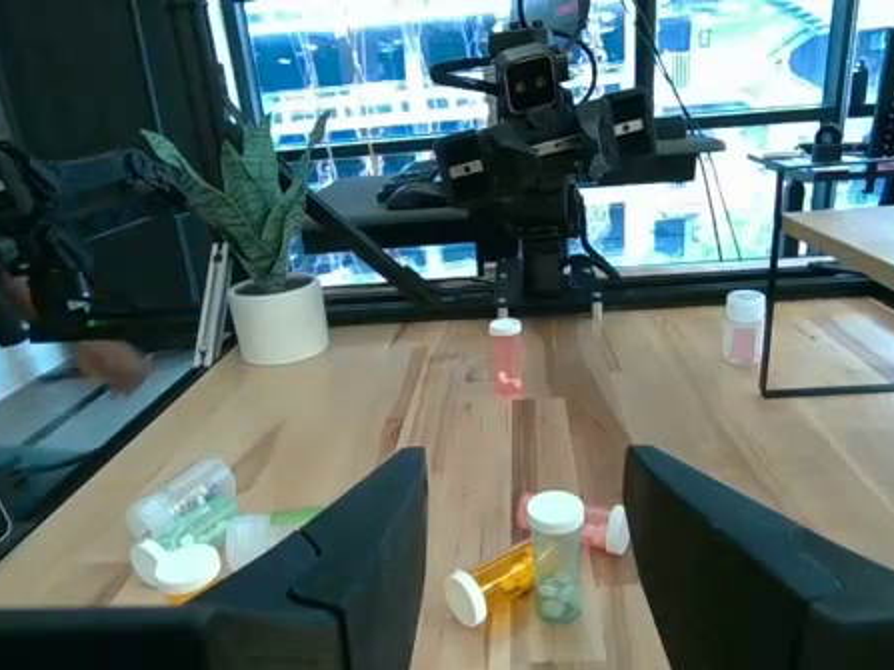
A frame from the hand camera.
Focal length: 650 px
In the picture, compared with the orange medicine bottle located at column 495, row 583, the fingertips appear higher.
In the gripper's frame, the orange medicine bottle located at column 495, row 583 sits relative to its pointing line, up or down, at 16.3 cm down.
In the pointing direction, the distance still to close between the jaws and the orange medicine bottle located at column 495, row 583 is 17.1 cm.
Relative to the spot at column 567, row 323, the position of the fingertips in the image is lower.
